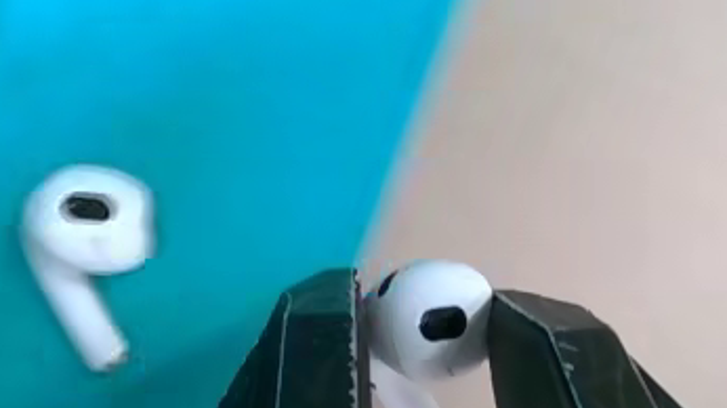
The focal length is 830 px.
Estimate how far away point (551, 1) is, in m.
0.126
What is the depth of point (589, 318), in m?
0.087
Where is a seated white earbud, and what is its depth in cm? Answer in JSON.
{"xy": [89, 217], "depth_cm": 11.8}
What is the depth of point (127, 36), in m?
0.117
